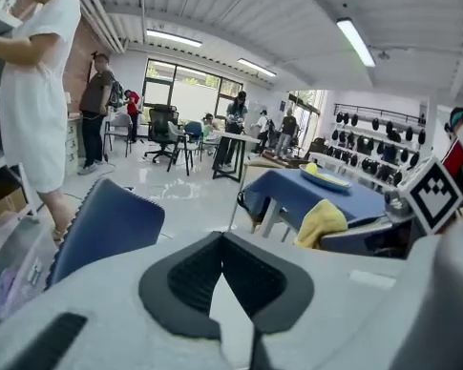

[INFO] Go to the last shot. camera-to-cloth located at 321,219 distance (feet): 0.7
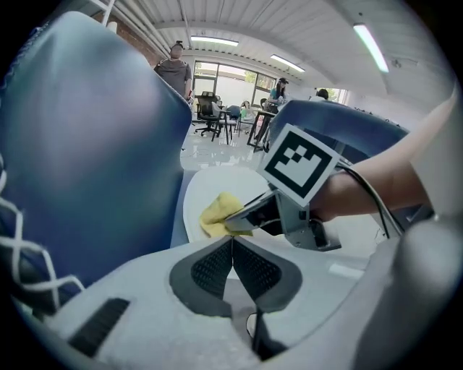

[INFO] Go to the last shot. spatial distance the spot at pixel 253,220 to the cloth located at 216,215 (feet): 0.3
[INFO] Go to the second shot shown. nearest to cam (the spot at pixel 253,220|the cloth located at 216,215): spot at pixel 253,220
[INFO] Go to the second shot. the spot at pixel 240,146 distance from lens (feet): 7.3
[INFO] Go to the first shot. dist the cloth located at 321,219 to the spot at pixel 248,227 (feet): 4.5
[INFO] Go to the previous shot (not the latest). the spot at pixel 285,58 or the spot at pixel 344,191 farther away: spot at pixel 285,58
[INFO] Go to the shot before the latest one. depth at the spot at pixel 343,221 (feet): 0.6
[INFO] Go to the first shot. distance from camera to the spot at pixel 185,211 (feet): 4.9
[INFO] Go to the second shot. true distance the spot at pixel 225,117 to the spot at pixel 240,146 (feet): 2.2
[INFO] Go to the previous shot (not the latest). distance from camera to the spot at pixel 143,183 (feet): 5.6
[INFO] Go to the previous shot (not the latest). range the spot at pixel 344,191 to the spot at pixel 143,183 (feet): 6.6
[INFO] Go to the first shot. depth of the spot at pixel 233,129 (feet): 9.5
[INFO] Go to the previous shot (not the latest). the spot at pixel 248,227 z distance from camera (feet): 5.0
